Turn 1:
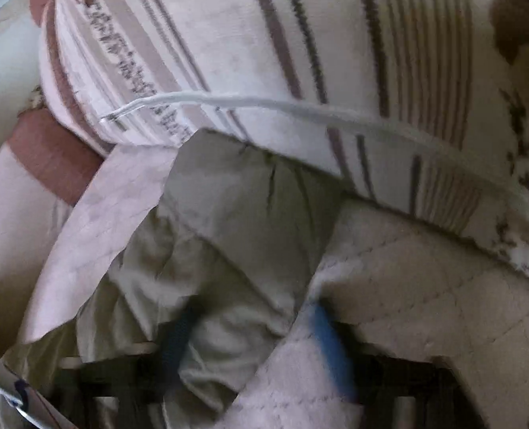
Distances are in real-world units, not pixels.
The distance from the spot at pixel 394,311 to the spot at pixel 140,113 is 24.6 centimetres.
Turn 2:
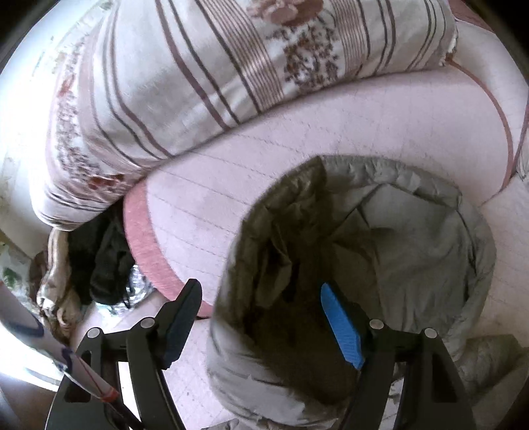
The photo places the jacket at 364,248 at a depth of 16.1 centimetres.
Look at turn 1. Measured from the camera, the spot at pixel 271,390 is 10.9 centimetres away.
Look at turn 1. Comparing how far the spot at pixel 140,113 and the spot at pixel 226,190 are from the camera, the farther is the spot at pixel 140,113.
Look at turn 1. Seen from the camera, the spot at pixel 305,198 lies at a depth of 11.7 centimetres.
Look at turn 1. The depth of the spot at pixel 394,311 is 10.3 centimetres.
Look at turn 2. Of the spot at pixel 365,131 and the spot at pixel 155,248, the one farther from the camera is the spot at pixel 155,248.
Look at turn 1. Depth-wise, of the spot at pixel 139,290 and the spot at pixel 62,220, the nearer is the spot at pixel 139,290.
